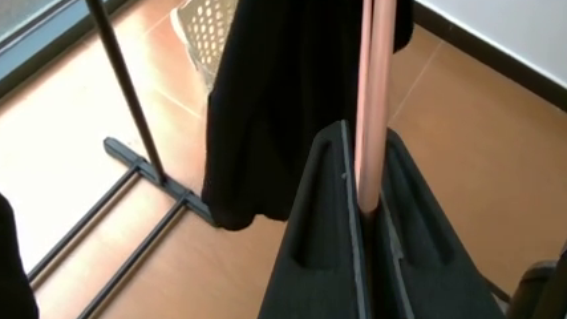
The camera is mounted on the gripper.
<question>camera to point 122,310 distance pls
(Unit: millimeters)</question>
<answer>Maybe 1072 mm.</answer>
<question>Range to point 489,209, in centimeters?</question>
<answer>Close to 123.3 cm.</answer>
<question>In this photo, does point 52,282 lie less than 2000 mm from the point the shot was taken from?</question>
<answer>Yes.</answer>
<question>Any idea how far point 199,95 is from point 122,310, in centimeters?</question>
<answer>64.5 cm or so.</answer>
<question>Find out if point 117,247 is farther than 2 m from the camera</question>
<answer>No.</answer>
